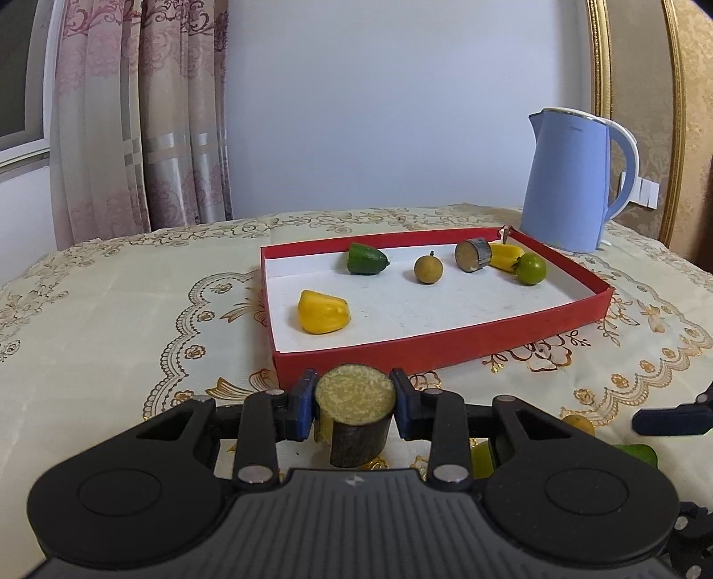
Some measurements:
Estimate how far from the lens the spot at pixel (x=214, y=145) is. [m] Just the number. 0.927
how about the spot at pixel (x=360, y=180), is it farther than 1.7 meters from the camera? no
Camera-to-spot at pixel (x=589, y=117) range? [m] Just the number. 0.368
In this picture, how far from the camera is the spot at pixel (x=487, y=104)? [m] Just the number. 0.902
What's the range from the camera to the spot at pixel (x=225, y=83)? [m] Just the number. 1.011
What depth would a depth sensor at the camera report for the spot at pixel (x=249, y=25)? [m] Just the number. 0.893
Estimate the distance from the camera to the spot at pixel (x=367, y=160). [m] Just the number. 1.095
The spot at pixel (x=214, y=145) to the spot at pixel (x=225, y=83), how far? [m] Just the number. 0.336
